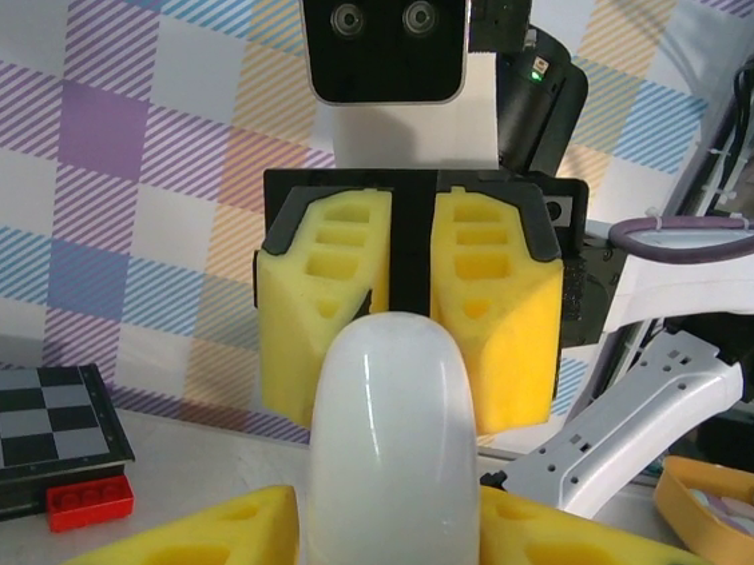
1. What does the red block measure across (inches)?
1.5 inches.
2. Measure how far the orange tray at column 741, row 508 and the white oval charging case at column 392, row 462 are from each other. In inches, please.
34.2 inches.
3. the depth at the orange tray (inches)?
28.4 inches.
